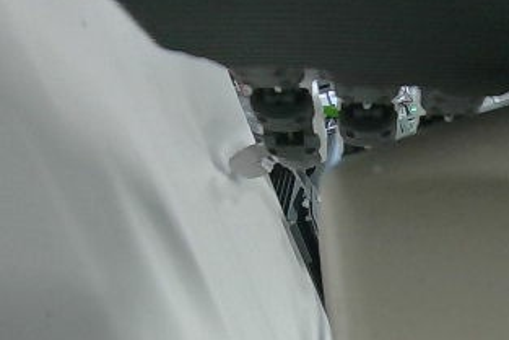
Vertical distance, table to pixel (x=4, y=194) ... 0.0 cm
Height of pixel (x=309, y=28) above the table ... 9.8 cm
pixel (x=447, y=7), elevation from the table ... 11.4 cm
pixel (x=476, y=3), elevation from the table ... 11.7 cm
